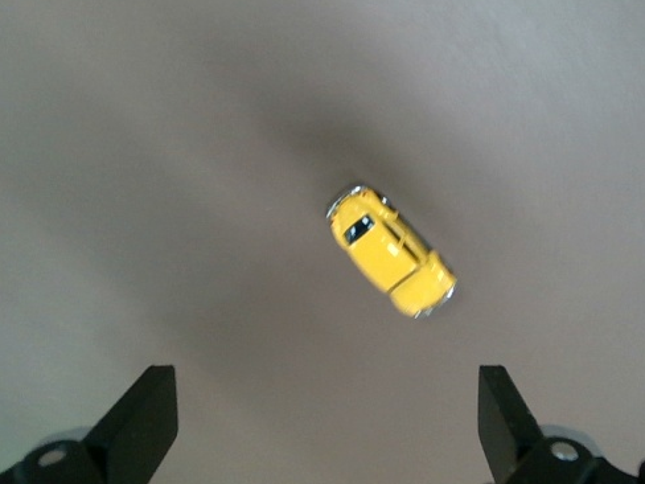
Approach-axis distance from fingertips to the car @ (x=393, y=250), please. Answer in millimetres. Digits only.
202
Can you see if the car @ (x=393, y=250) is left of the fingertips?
no
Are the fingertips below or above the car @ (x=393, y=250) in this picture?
below
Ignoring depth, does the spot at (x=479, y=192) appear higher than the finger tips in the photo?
yes
